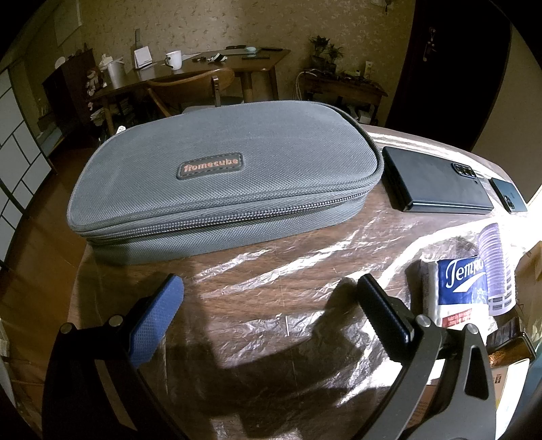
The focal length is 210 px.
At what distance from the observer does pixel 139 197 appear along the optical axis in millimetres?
107

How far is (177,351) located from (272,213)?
99mm

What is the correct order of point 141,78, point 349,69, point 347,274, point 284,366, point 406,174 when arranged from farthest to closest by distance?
1. point 349,69
2. point 141,78
3. point 406,174
4. point 347,274
5. point 284,366

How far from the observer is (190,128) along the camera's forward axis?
0.496 feet

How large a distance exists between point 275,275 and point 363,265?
60 mm

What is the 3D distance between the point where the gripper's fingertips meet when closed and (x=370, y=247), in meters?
0.075

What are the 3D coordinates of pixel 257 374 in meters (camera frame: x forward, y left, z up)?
(0.092, 0.006, -0.083)

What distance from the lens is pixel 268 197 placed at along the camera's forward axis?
108 mm

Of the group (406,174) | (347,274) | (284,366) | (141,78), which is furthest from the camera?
(141,78)

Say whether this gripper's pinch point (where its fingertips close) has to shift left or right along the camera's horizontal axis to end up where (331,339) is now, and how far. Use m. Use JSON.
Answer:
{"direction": "right", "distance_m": 0.036}

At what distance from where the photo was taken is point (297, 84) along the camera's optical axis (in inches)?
48.68

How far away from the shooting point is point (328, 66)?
1.127 meters

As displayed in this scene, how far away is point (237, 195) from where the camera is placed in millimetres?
107

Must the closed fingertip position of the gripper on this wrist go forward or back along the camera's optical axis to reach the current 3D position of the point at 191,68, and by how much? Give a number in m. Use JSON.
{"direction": "forward", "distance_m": 0.701}

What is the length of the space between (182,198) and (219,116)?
9.6cm

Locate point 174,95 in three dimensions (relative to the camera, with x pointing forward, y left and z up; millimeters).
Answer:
(709, 401, 544)

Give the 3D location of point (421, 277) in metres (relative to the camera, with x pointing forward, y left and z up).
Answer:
(0.120, -0.113, -0.040)

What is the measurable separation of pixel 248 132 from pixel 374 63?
1.629 m

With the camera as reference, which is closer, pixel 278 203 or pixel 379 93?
pixel 278 203

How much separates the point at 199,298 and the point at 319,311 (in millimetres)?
73

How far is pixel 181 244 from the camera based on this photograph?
0.120m

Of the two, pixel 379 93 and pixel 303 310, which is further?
pixel 379 93

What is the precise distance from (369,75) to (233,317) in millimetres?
1724

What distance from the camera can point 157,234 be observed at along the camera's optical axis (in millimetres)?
108

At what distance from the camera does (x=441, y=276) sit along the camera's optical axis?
0.098 metres

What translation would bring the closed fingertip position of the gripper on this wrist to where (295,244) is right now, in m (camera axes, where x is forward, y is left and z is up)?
(0.007, -0.018, 0.020)

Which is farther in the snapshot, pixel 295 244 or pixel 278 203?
pixel 295 244
